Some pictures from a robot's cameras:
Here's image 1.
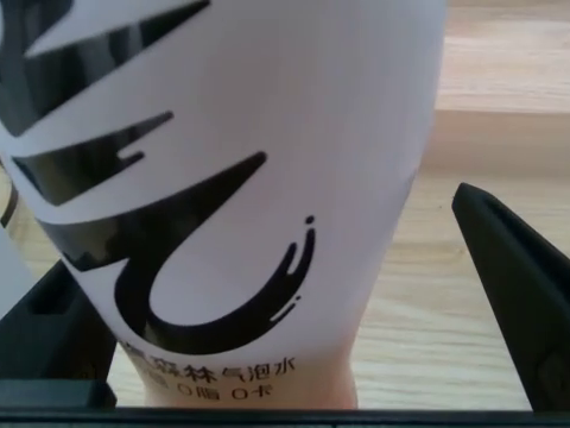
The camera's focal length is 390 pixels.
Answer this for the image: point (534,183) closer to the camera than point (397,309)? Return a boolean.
false
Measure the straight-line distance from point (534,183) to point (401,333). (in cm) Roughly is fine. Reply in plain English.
Estimated: 18 cm.
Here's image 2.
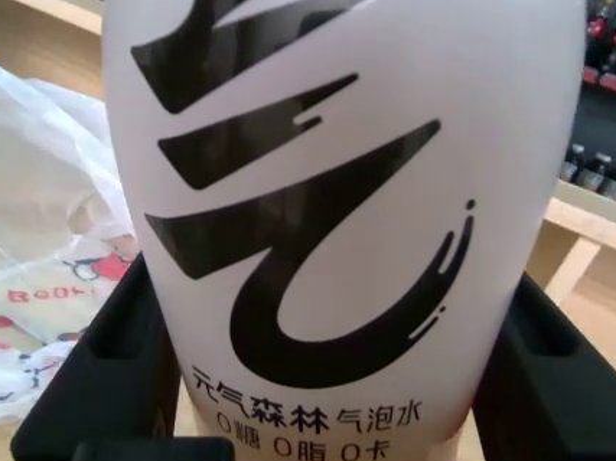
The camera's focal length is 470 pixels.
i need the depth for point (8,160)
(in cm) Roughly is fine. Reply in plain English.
The camera is 40 cm from point (8,160).
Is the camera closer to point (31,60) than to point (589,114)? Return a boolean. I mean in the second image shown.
true
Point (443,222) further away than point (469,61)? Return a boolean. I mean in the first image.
false
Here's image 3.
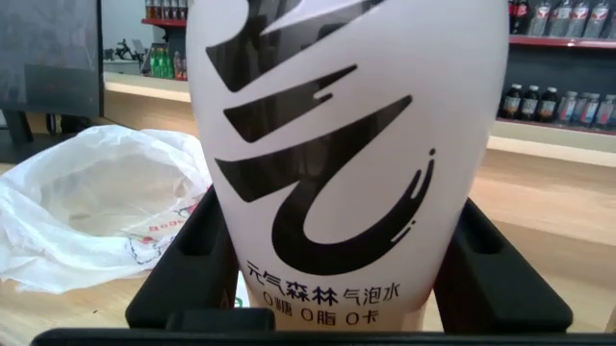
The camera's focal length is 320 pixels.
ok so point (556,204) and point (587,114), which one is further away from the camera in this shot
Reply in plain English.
Point (587,114), I'd say.
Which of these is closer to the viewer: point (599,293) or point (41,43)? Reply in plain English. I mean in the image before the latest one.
Should be point (599,293).
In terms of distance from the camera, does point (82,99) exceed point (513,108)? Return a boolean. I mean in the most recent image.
false
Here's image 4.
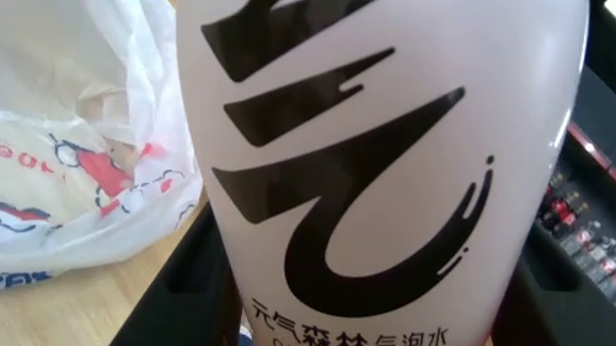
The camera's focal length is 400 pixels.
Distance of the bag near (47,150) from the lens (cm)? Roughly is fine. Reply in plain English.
The camera is 30 cm from the bag near (47,150).
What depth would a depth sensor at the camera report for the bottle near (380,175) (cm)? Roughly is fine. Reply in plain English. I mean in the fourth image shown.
The camera is 6 cm from the bottle near (380,175).
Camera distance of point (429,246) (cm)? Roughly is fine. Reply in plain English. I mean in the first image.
Around 24 cm.
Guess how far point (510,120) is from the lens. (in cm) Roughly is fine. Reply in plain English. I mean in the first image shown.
Roughly 38 cm.
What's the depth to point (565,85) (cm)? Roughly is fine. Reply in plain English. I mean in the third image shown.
166 cm.
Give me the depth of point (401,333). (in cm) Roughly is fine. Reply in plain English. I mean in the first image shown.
The camera is 20 cm from point (401,333).
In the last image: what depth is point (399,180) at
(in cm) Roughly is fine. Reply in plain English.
The depth is 6 cm.
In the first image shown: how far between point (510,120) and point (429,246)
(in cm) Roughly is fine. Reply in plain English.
~21 cm
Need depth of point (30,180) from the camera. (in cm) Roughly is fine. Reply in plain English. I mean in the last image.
27 cm or so.
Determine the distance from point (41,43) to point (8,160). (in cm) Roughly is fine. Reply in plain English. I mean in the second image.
It comes to 32 cm.
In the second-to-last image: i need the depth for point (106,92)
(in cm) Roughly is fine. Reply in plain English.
It's 86 cm away.
